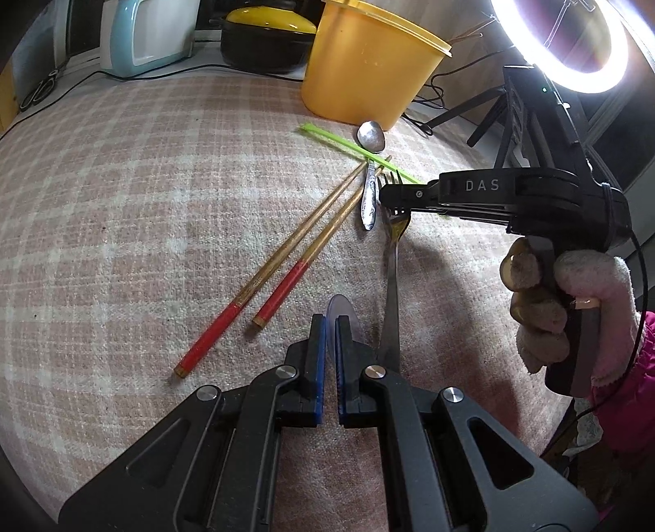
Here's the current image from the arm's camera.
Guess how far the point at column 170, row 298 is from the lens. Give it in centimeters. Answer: 11.4cm.
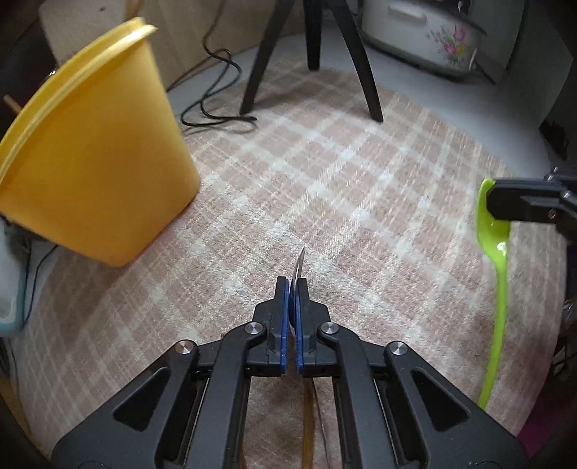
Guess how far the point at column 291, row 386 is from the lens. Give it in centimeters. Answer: 10.5cm.
